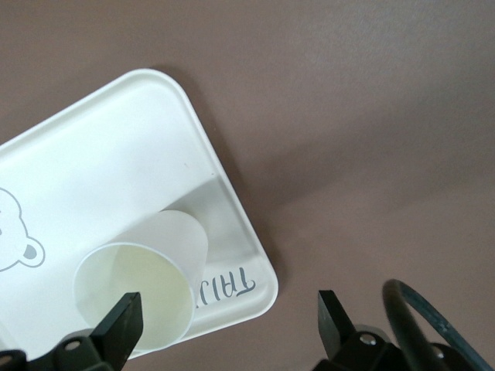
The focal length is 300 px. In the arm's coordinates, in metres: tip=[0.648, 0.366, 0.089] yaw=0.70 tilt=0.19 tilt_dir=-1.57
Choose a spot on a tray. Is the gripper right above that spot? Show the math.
Tray: at (126, 154)
Going straight down, the gripper lands at: (247, 232)
Error right in the picture: about -0.096 m
Error up in the picture: about 0.064 m
Picture right, in the arm's axes = (cos(yaw), sin(yaw)) = (cos(0.70), sin(0.70)) = (0.765, 0.644)
Picture up, in the arm's axes = (-sin(yaw), cos(yaw)) = (-0.644, 0.765)
Move = error right * picture right + error up * picture up = -0.096 * (0.765, 0.644) + 0.064 * (-0.644, 0.765) = (-0.115, -0.013) m
Target = tip + move = (0.648, 0.366) + (-0.115, -0.013) = (0.533, 0.353) m
Distance to move = sqrt((-0.115)^2 + (-0.013)^2) = 0.116 m
Lined up (within 0.02 m)? 0.116 >= 0.02, so no
